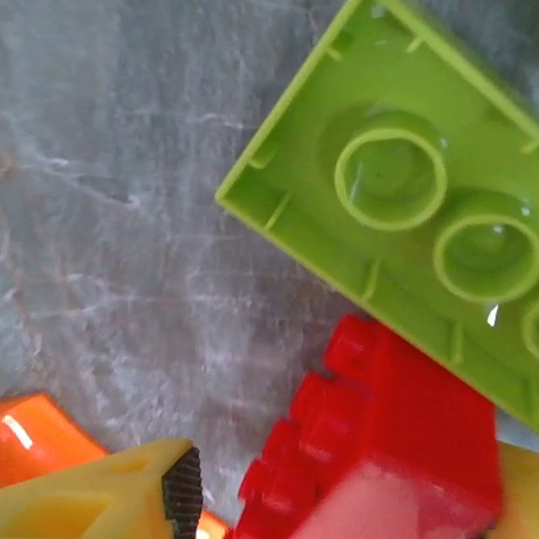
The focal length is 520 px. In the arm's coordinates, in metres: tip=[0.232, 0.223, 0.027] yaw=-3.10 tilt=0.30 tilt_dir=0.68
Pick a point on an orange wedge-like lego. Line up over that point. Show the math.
Orange wedge-like lego: pixel (24, 439)
Where the gripper would land: (329, 460)
Gap right in the picture ≈ -0.072 m
Gap up in the picture ≈ -0.017 m (as if seen from straight overhead; perspective puts the point's pixel above the landing spot)
Picture right, in the arm's axes = (cos(yaw), sin(yaw)) = (cos(-3.10), sin(-3.10)) = (-0.999, -0.042)
Picture up, in the arm's axes = (-sin(yaw), cos(yaw)) = (0.042, -0.999)
Move = gap right × picture right + gap up × picture up = -0.072 × (-0.999, -0.042) + (-0.017) × (0.042, -0.999) = (0.071, 0.020) m
Target = tip + move = (0.232, 0.223) + (0.071, 0.020) = (0.303, 0.243) m
Distance to move = √(0.071² + 0.020²) = 0.074 m
Lined up before moving (within 0.02 m)? 0.074 ≥ 0.02, so no
